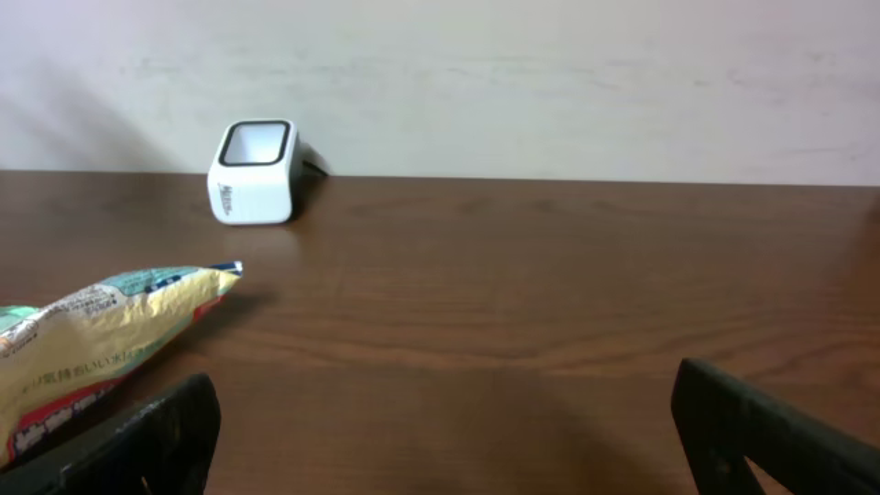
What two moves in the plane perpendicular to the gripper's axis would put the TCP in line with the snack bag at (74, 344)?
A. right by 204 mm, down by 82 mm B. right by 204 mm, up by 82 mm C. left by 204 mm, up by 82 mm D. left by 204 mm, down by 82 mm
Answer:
D
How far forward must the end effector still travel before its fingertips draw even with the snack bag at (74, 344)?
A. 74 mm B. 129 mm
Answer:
B
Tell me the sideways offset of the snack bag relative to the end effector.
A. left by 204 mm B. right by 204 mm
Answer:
A
